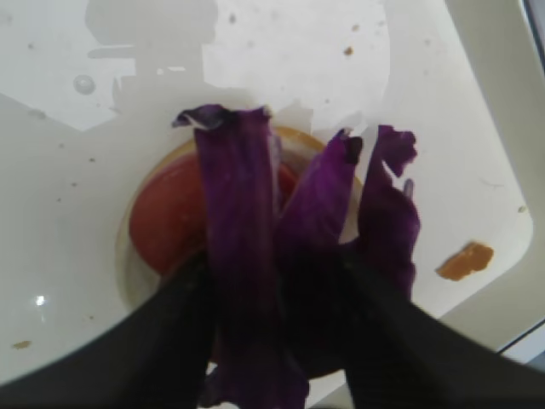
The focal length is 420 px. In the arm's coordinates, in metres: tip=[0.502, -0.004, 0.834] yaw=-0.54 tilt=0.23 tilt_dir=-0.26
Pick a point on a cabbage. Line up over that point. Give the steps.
Cabbage: at (289, 282)
Spot straight below the gripper: (276, 281)
Gap right in the image ≈ 0.003 m
Gap up in the image ≈ 0.003 m
Image right, in the arm's axes = (cos(yaw), sin(yaw)) = (cos(-0.54), sin(-0.54)) = (0.858, -0.514)
Image up, in the arm's axes = (-sin(yaw), cos(yaw)) = (0.514, 0.858)
Move = gap right · image right + gap up · image up = 0.003 · (0.858, -0.514) + 0.003 · (0.514, 0.858) = (0.004, 0.001) m
New position = tip + move = (0.502, -0.004) + (0.004, 0.001) = (0.506, -0.003) m
Length of the move = √(0.004² + 0.001²) = 0.004 m
Lined up already (within 0.02 m)? 0.004 < 0.02, so yes
